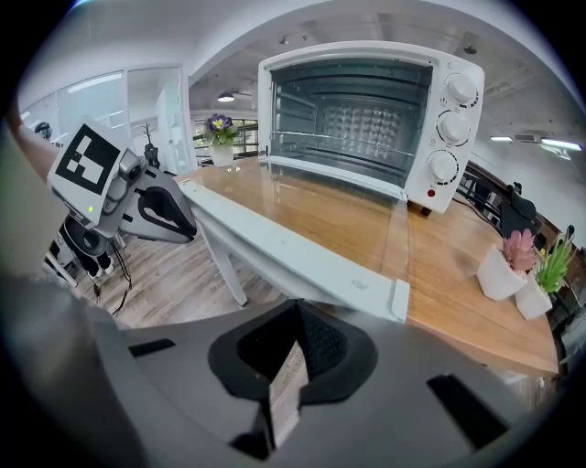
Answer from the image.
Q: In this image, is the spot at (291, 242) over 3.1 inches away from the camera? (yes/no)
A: Yes.
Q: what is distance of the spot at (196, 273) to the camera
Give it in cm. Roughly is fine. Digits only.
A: 88
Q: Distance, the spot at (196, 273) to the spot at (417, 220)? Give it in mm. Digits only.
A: 1220
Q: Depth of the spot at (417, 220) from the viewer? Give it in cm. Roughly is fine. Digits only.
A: 18
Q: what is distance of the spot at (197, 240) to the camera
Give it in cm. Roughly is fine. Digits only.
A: 115
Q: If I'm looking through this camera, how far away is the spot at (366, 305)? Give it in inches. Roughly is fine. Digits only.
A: 3
